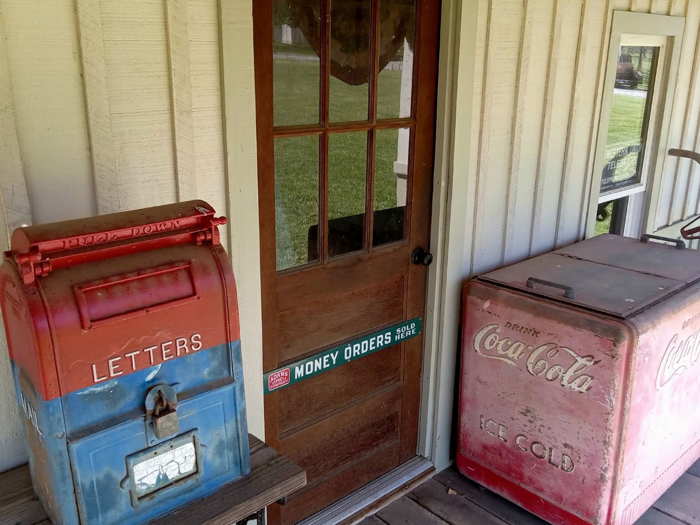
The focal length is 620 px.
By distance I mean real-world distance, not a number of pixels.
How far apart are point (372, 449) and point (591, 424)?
976 mm

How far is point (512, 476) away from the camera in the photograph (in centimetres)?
289

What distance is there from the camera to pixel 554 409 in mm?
2637

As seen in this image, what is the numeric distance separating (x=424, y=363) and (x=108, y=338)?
1.94 meters

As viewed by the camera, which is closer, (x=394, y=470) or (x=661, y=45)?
(x=394, y=470)

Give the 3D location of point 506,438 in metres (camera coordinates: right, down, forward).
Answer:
(0.71, 0.80, 2.86)

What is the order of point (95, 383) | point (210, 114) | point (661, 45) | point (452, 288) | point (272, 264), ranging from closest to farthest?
point (95, 383), point (210, 114), point (272, 264), point (452, 288), point (661, 45)

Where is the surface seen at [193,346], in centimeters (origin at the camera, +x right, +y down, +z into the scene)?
(-37, 20, 148)

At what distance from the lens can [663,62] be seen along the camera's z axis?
13.5 ft

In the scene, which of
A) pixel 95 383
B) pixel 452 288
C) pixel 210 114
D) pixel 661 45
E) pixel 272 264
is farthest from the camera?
pixel 661 45

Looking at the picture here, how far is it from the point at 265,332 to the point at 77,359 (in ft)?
3.40

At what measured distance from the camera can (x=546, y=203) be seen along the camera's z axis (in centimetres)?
339

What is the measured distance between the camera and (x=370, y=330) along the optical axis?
107 inches

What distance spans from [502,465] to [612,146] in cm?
224

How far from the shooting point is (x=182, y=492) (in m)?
1.54

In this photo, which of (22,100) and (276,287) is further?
(276,287)

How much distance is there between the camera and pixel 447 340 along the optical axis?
2997mm

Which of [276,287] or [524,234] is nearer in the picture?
[276,287]

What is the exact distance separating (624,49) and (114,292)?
11.5 ft

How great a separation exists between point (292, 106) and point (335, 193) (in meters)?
0.39

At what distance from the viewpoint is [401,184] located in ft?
8.69

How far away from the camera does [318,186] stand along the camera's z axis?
2339 millimetres

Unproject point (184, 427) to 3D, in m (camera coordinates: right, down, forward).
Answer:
(-0.40, 0.40, 1.50)
